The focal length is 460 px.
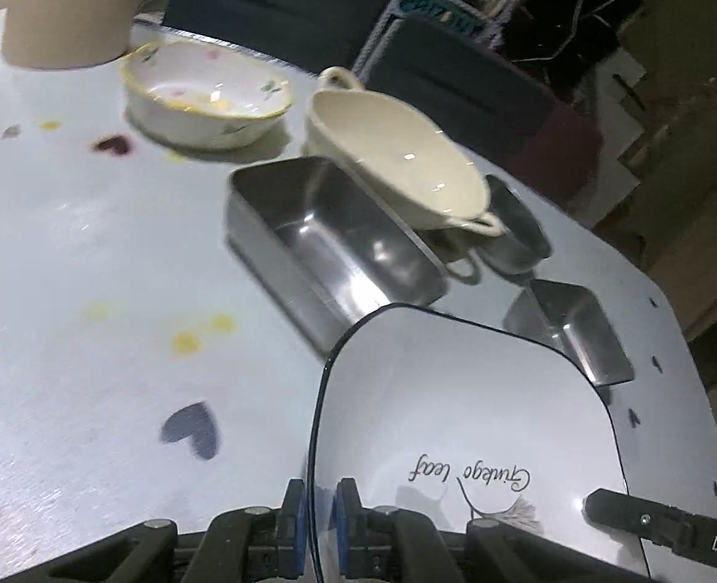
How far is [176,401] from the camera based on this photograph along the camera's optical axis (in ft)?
0.673

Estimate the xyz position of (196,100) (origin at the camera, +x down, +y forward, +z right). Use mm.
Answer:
(-187, 388, -146)

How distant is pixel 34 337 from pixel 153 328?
0.065 metres

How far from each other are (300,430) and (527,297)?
0.224 m

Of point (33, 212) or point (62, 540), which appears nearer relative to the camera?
point (62, 540)

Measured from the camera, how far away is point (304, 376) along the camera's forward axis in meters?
0.251

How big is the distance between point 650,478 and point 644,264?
2.921 m

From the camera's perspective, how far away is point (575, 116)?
1761 mm

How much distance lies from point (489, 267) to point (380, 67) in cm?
60.5

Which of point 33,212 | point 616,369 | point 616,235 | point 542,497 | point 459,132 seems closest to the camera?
point 542,497

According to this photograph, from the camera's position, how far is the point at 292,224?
326mm

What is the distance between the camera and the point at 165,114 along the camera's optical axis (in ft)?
0.989

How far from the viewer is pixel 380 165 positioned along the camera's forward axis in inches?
17.87

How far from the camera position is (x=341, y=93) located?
0.399 meters

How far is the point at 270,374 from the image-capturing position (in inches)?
9.49

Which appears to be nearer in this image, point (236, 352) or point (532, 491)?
point (532, 491)

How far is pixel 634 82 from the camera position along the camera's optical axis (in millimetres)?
1735

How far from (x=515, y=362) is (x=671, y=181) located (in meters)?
2.908

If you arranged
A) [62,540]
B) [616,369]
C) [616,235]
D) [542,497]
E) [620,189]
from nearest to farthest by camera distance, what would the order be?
[62,540] → [542,497] → [616,369] → [620,189] → [616,235]

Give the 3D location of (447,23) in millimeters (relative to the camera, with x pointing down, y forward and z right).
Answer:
(-1174, 1708, 394)

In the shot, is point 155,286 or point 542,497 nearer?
point 542,497

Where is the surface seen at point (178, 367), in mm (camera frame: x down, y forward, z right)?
(36, 217, -91)

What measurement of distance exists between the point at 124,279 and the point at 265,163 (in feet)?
0.371
